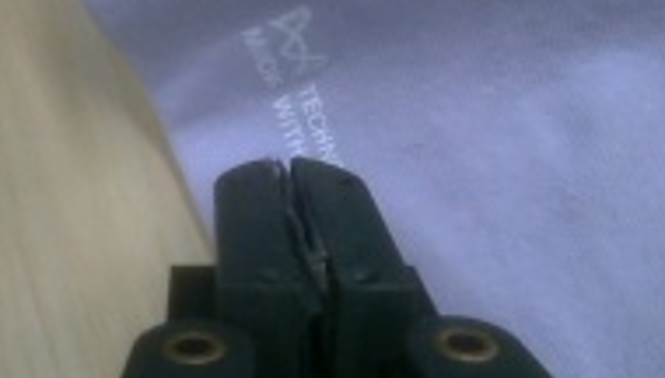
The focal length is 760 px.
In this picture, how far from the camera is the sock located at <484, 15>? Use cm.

12.9 centimeters

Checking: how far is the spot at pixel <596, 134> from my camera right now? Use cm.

12.9 centimeters

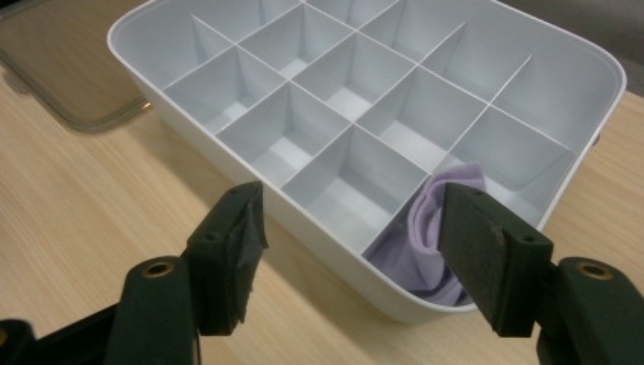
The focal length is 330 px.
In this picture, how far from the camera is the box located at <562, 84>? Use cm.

25.8 centimeters

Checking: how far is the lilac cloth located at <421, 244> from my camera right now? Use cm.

16.9 centimeters

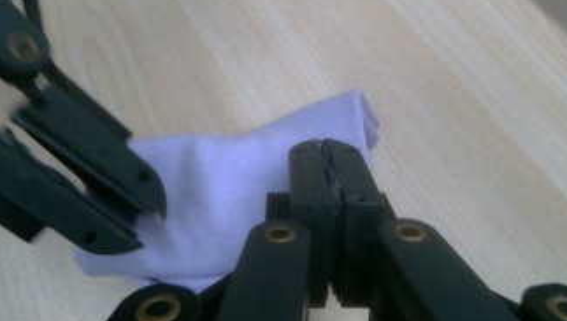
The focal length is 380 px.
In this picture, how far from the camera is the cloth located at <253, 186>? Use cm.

10.4 centimeters

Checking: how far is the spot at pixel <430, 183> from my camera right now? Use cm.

13.8 centimeters

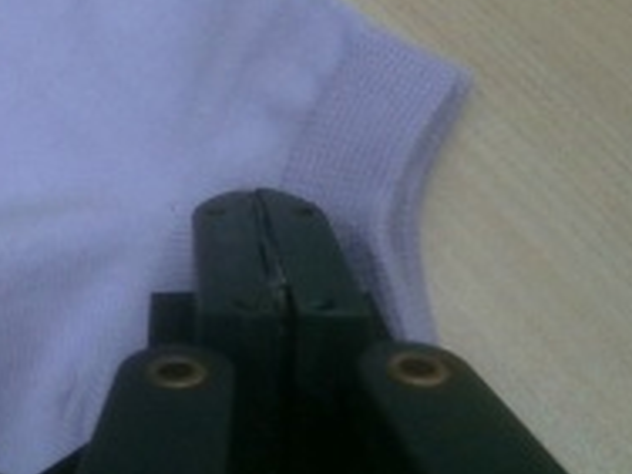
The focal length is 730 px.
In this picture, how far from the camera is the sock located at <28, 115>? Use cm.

10.6 centimeters

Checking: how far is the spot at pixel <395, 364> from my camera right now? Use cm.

6.8 centimeters

